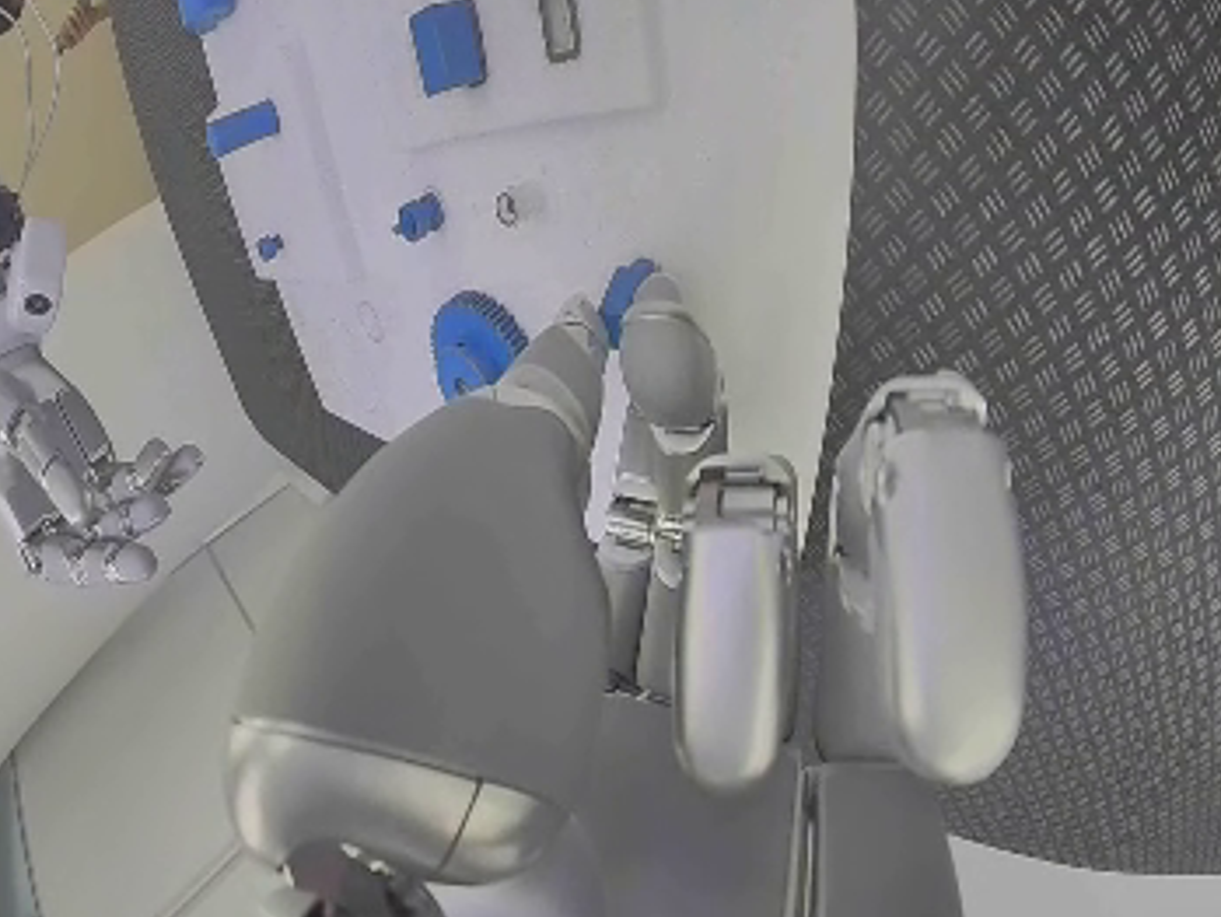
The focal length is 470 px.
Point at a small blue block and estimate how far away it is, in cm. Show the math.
Position in the image: (446, 36)
Edges: (439, 3), (458, 85)
Span in the image = sqrt((458 - 439)**2 + (85 - 3)**2) = 84 px
Real span ~ 2.1 cm
Distance = focal length * real span / span in the image = 470 * 2.1 / 84 = 11.8 cm
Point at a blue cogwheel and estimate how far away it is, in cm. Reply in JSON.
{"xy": [474, 341], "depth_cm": 19.1}
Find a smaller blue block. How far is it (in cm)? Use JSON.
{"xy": [225, 134], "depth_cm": 18.0}
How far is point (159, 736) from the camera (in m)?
0.83
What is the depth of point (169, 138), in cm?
35.9
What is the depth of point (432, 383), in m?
0.25
